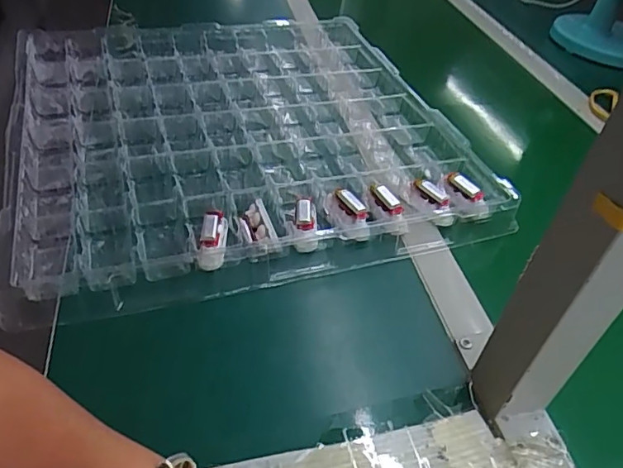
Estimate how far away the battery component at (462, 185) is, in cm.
51.3
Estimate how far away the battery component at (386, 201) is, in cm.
48.9
